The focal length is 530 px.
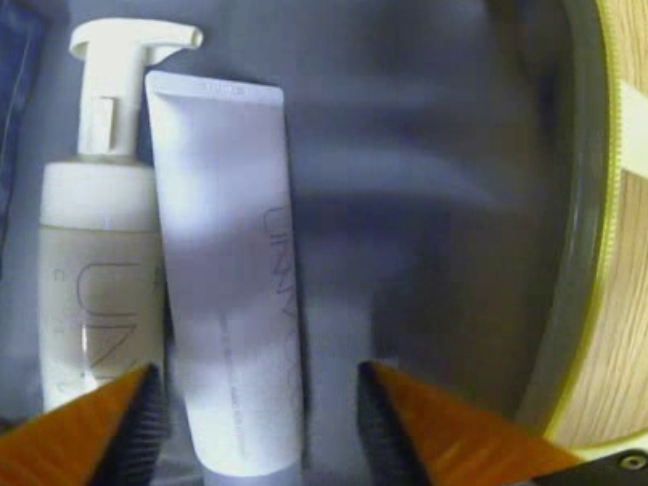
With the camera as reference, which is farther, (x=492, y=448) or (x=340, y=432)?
(x=340, y=432)

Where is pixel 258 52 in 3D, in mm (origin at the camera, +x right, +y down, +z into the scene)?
(-24, -81, 182)

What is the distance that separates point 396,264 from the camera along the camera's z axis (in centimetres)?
17.9

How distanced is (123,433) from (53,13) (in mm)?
187

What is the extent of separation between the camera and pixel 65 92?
0.181 meters

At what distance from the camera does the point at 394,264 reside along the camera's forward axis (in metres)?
0.179

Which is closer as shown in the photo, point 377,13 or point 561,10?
point 561,10

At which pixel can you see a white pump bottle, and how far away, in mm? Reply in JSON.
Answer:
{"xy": [92, 269], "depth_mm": 159}

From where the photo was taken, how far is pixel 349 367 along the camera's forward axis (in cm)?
18.5

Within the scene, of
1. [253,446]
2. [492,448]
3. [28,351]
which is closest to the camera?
[492,448]

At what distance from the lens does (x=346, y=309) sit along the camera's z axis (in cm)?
18.4

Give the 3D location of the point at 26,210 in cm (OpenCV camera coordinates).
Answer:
(-11.7, -1.1, 18.0)

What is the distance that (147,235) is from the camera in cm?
16.6

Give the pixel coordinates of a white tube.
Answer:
[232,269]

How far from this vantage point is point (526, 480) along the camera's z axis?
8.9 cm

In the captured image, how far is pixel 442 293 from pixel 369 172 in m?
0.054

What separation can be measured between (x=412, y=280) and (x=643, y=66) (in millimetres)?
150

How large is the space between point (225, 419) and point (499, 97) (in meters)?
0.149

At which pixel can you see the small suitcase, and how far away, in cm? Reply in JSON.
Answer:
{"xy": [598, 92], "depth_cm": 11.1}

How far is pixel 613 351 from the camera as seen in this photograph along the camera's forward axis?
18.9 cm
